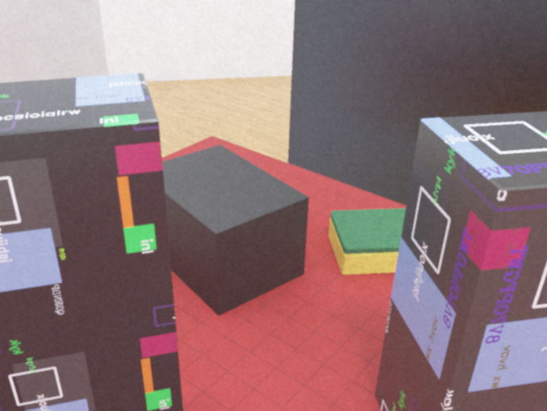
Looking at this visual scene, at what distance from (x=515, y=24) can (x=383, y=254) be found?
33.4cm

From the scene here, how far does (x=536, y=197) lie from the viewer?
0.22 m

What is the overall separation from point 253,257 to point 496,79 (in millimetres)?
406

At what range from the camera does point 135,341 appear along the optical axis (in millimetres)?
256

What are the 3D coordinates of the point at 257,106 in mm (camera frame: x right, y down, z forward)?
(-82, -508, 2886)

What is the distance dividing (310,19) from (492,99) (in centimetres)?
27.1

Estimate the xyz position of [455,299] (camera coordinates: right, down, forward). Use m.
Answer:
(0.081, 0.042, 0.252)

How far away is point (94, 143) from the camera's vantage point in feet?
0.67

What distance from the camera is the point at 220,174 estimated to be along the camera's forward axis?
46.7 centimetres

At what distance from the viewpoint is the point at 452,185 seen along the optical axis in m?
0.25

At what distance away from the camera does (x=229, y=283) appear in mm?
420

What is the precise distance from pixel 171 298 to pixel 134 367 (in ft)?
0.14

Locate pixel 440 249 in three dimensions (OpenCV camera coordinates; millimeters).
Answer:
(77, 20, 261)

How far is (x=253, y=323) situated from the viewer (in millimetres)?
424

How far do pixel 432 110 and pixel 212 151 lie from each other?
0.35 meters

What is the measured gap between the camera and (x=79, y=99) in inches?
8.81

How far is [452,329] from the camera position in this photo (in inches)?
10.11
